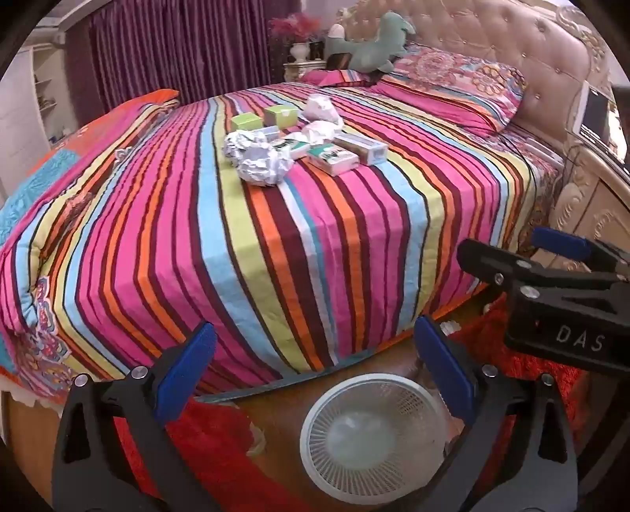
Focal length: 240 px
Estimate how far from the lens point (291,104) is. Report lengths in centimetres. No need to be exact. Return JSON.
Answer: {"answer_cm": 71}
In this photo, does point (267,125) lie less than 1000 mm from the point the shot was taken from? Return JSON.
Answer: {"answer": true}
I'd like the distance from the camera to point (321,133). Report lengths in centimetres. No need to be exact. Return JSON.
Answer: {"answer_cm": 40}
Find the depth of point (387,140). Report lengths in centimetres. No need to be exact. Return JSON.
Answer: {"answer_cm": 44}
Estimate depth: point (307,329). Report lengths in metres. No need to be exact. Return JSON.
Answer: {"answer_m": 0.36}
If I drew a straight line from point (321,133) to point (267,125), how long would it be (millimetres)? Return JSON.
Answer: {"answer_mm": 216}
